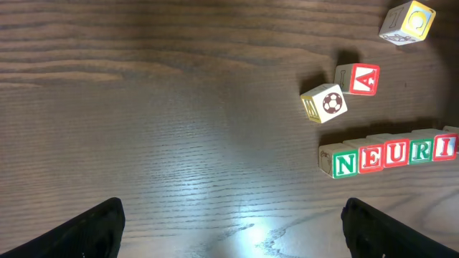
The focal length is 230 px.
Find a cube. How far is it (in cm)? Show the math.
Pixel: (409, 21)
Edge pixels: (387, 14), (427, 32)
Span in pixels = sqrt((427 - 387)^2 + (32 - 14)^2) = 44 px
Physical span ≈ 4.2 cm
Depth = focal length * physical span / span in pixels = 230 * 4.2 / 44 = 22.0 cm
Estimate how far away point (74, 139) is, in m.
0.237
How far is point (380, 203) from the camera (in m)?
0.295
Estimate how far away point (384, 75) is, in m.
0.266
